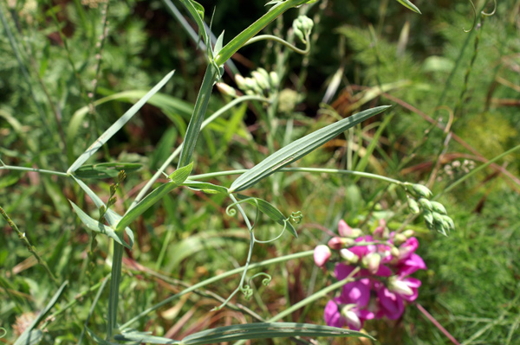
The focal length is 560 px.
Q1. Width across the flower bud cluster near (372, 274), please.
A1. 0.060 m

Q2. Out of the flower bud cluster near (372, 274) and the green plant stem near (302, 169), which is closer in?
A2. the green plant stem

